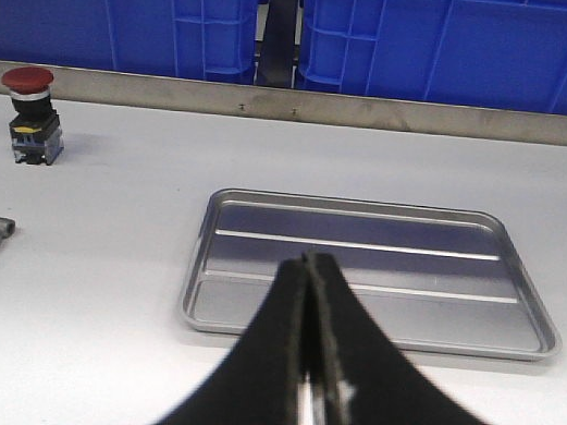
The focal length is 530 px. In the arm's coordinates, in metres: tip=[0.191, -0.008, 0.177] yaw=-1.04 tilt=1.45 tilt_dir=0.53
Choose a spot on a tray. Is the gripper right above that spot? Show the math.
Tray: pixel (367, 278)
Going straight down, the gripper lands: below the image
Offset right in the image ≈ 0.053 m
Offset up in the image ≈ 0.204 m
Image right, in the arm's axes = (cos(yaw), sin(yaw)) = (cos(-1.04), sin(-1.04)) = (0.506, -0.862)
Image up, in the arm's axes = (-sin(yaw), cos(yaw)) = (0.862, 0.506)
Move = offset right × image right + offset up × image up = 0.053 × (0.506, -0.862) + 0.204 × (0.862, 0.506) = (0.203, 0.058) m
Target = tip + move = (0.191, -0.008) + (0.203, 0.058) = (0.394, 0.050) m
Length of the move = √(0.203² + 0.058²) = 0.211 m
Lined up (within 0.02 m)? 0.211 ≥ 0.02, so no
